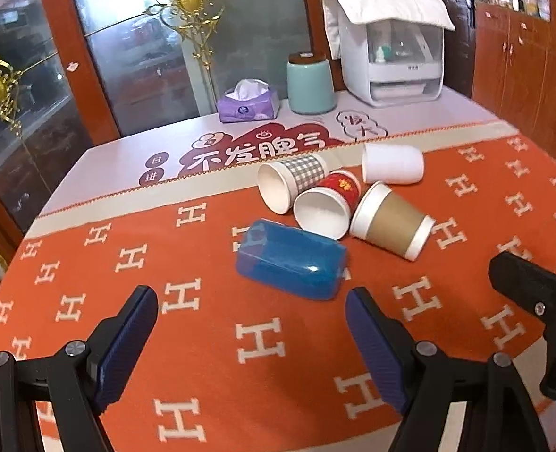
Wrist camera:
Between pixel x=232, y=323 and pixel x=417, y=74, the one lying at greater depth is pixel x=417, y=74.
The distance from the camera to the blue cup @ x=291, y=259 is 295 millimetres.
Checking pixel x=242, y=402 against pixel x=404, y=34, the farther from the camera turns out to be pixel x=404, y=34.
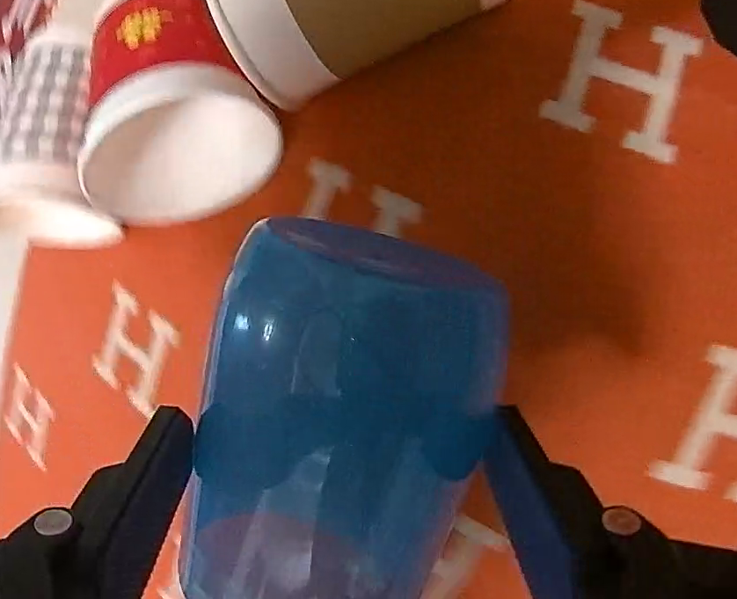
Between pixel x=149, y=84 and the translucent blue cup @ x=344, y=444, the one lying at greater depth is pixel x=149, y=84.
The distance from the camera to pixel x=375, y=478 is 98 millimetres.
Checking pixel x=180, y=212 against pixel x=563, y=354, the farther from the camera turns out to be pixel x=180, y=212.
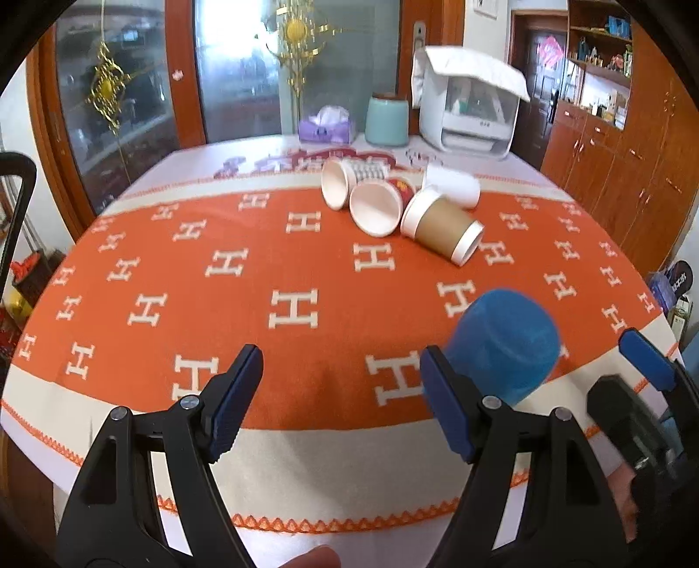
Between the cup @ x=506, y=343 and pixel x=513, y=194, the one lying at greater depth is pixel x=513, y=194.
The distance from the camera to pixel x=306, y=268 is 302 millimetres.
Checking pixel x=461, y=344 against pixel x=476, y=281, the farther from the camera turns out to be pixel x=476, y=281.
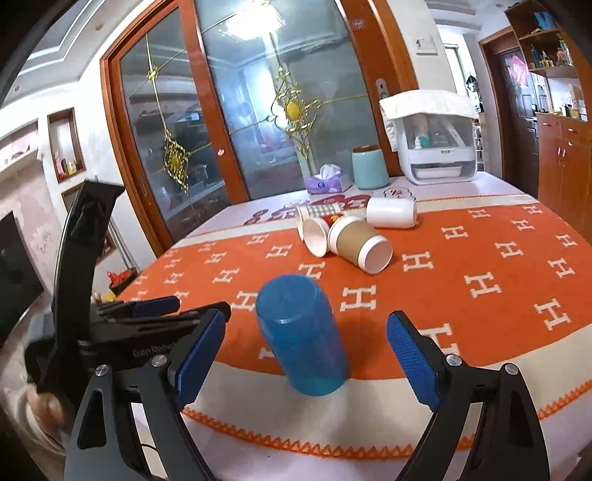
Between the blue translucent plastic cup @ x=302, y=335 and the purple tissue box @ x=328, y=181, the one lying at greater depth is the purple tissue box.
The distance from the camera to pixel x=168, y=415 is 46 millimetres.
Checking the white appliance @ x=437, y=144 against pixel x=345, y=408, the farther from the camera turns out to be the white appliance @ x=437, y=144.
